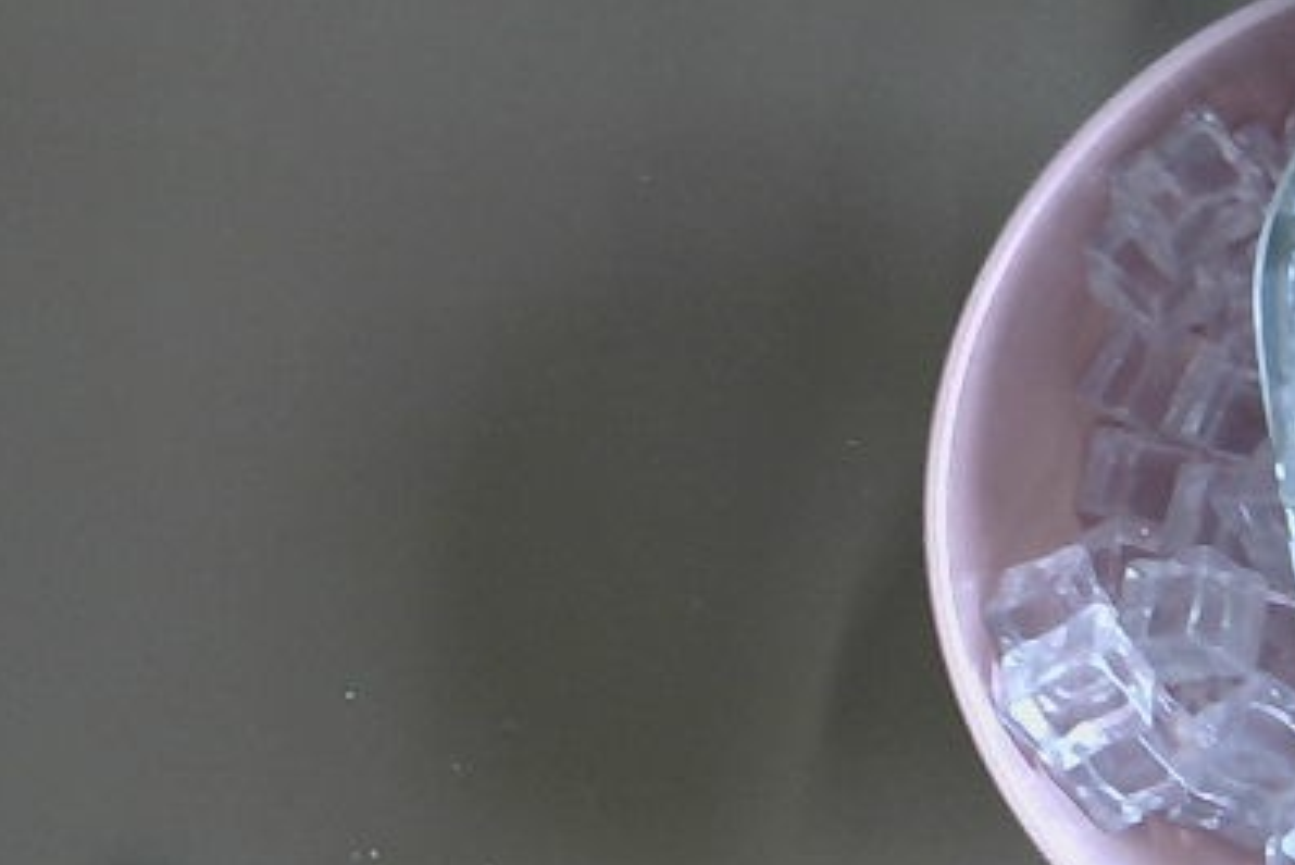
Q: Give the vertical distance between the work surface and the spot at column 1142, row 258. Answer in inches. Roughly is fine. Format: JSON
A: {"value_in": 2}
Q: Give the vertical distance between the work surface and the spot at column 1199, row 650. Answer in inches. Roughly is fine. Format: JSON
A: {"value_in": 2}
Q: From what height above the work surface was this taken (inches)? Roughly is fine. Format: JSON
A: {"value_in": 15}
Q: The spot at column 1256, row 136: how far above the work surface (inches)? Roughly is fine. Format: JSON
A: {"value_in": 3}
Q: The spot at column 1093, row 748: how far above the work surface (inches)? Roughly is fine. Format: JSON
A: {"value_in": 3}
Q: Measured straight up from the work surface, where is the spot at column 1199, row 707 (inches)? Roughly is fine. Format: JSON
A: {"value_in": 2}
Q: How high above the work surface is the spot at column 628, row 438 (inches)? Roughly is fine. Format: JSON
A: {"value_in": 0}
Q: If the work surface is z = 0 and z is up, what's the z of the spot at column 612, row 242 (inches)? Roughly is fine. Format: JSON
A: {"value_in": 0}
